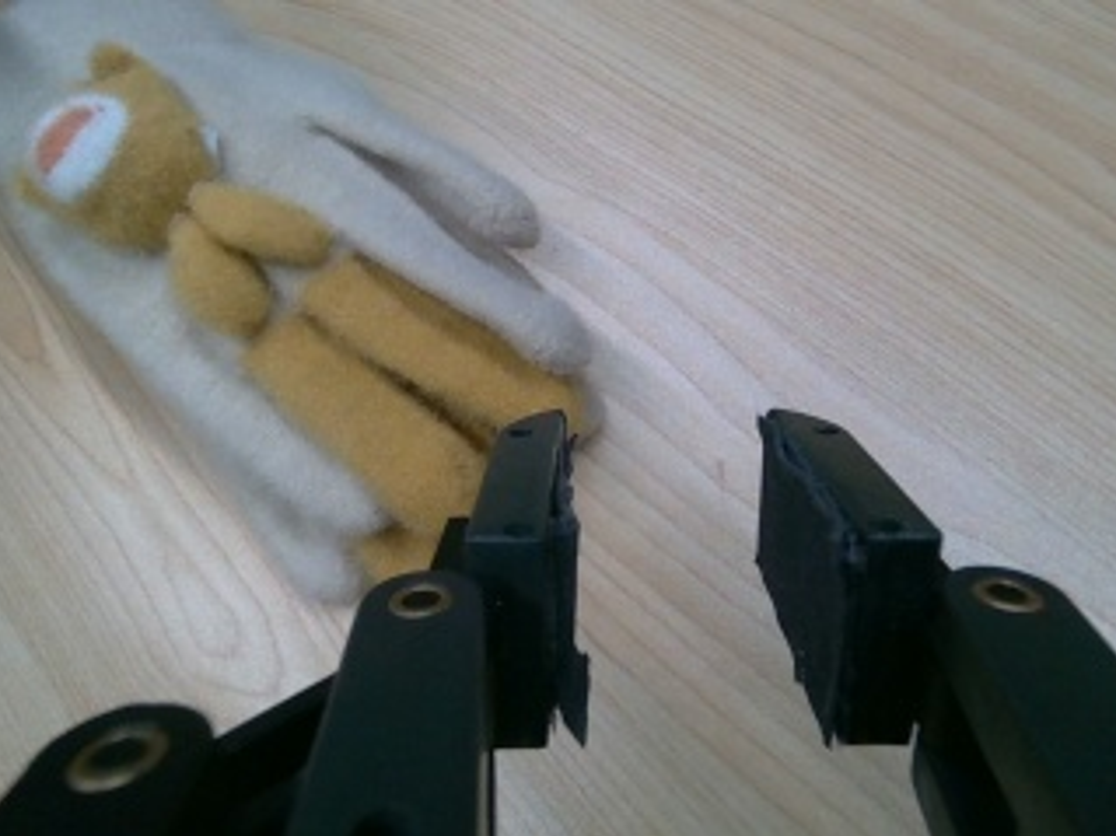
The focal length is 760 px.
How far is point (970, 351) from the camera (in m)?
0.18
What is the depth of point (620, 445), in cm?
18.0
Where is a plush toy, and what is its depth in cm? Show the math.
Location: (348, 379)
Edges: (130, 355), (407, 131)
Span in the image = √((407 − 130)² + (355 − 131)²) = 356 px
Actual span ≈ 8.3 cm
Distance from the camera = focal length × actual span ÷ span in the image = 760 × 8.3 ÷ 356 = 17.7 cm
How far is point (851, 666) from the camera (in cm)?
7.3
